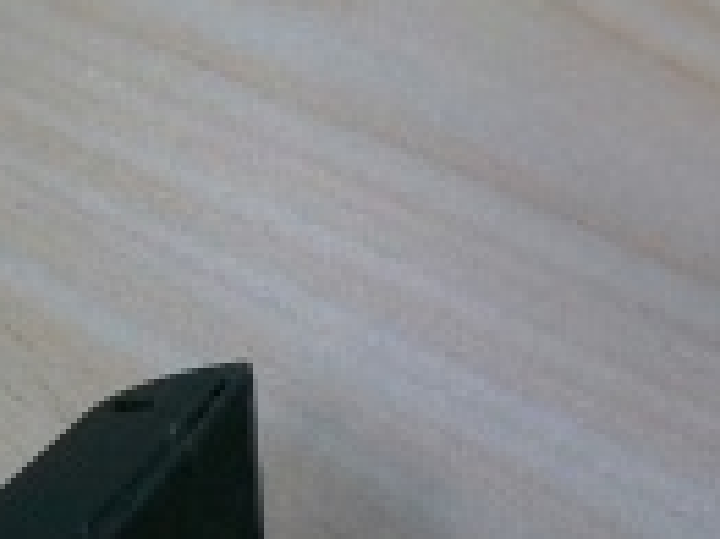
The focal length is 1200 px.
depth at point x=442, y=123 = 13.2 centimetres
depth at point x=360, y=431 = 11.3 centimetres
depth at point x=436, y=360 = 11.6 centimetres
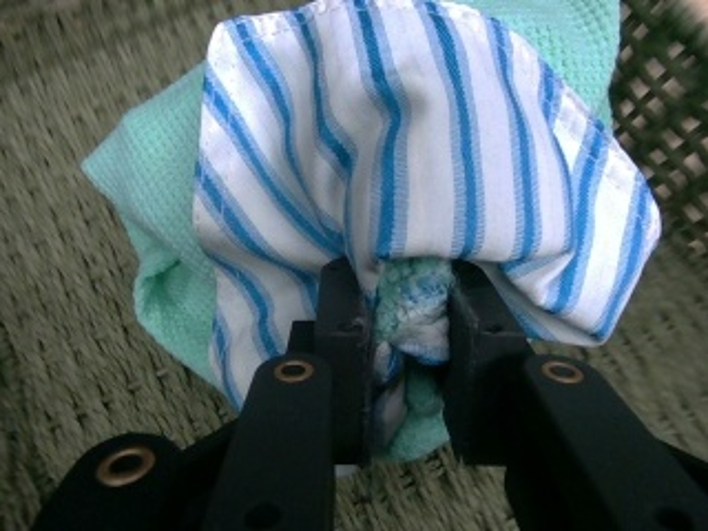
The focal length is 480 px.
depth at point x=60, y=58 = 22.8 centimetres
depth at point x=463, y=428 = 8.1 centimetres
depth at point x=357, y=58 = 8.7 centimetres
